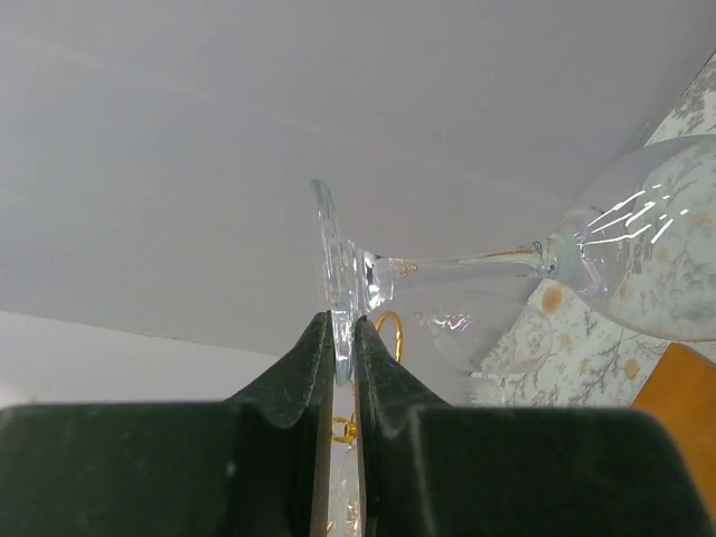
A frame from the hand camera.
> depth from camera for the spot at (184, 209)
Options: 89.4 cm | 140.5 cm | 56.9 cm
56.9 cm
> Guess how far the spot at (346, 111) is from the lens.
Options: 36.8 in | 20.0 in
20.0 in
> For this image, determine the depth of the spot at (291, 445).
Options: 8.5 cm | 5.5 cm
5.5 cm
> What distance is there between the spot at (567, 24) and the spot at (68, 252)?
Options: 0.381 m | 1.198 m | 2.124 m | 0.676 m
0.676 m
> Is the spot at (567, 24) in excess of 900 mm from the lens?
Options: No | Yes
No
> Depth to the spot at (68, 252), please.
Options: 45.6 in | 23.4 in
23.4 in
